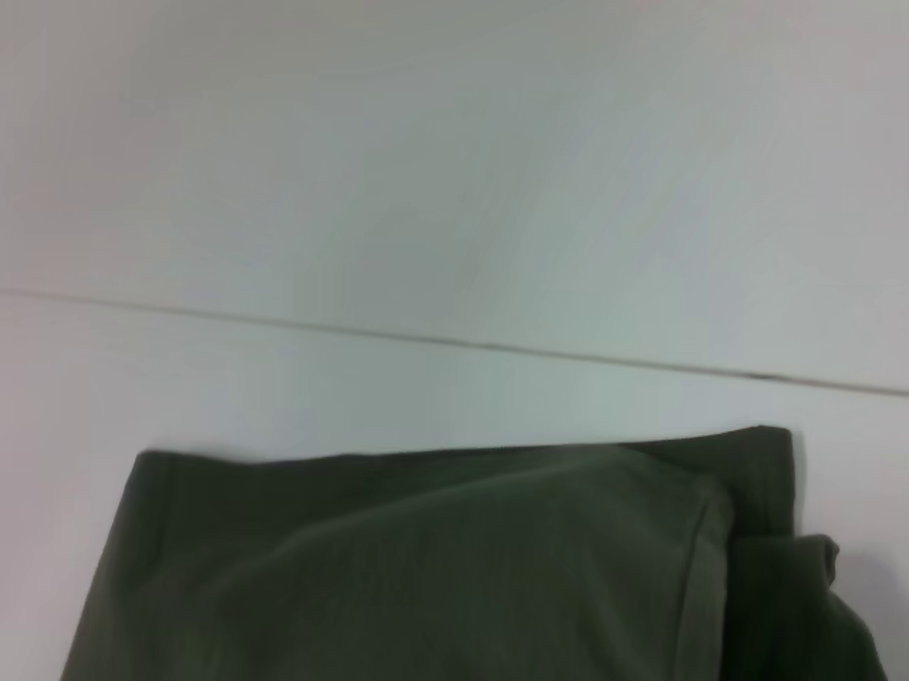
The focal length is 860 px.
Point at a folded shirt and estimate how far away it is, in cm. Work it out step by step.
Location: (455, 568)
Edges: (102, 554), (837, 554)
Apparent span = 837 − 102 = 735 px
Actual span ≈ 28.6 cm
Depth = focal length × actual span ÷ apparent span = 860 × 28.6 ÷ 735 = 33.5 cm
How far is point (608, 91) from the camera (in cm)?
46.4
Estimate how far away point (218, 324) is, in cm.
43.3
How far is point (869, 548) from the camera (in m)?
0.287
